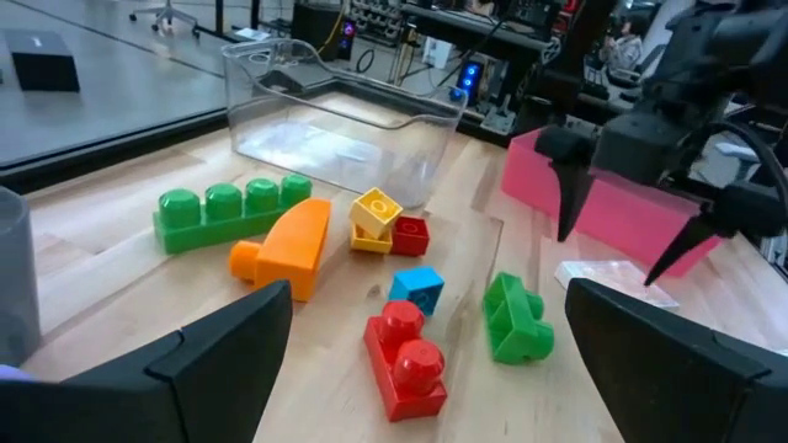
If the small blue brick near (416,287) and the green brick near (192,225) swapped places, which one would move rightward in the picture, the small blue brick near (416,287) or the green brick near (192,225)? the green brick
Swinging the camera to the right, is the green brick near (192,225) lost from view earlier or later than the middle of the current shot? earlier
